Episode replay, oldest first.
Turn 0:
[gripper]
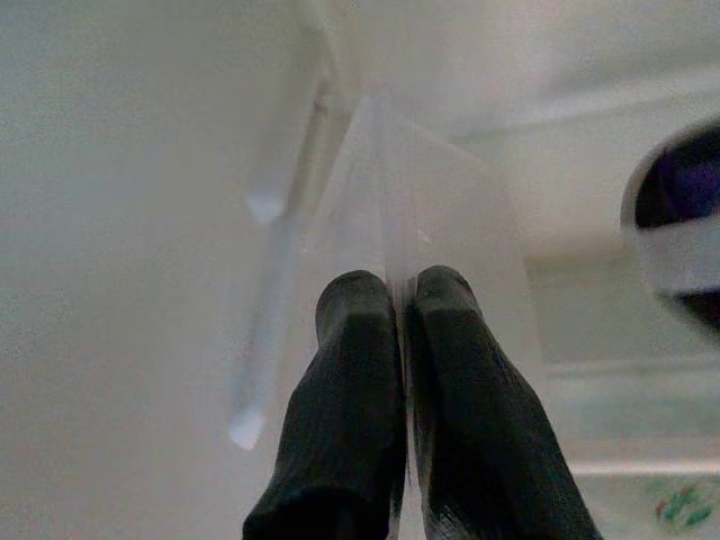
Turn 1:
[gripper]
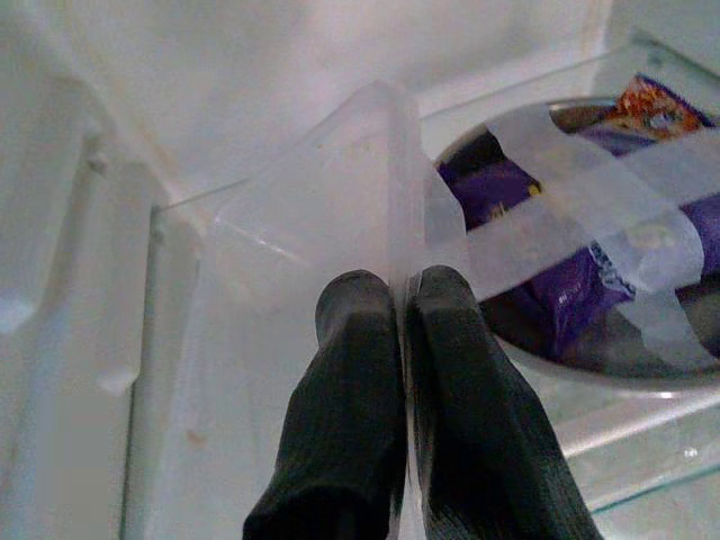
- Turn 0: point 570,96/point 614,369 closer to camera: Point 570,96.
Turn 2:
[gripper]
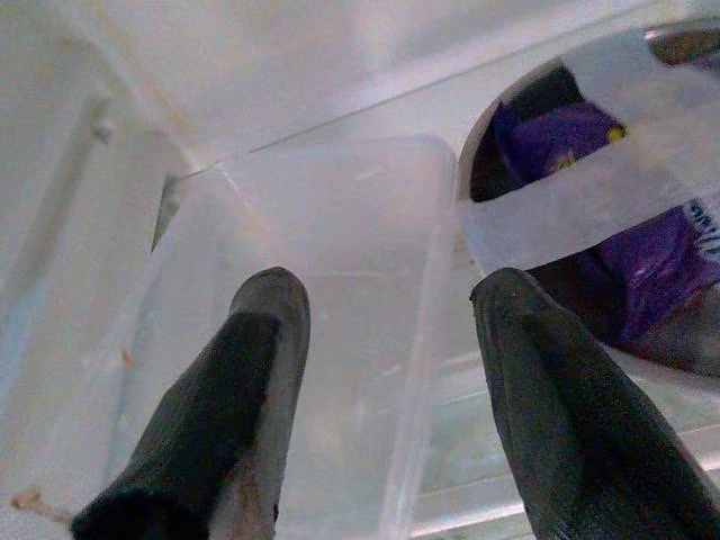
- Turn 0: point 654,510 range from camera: 30.4 cm.
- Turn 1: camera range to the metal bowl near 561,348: 16.9 cm.
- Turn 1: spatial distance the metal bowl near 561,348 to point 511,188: 7.0 cm.
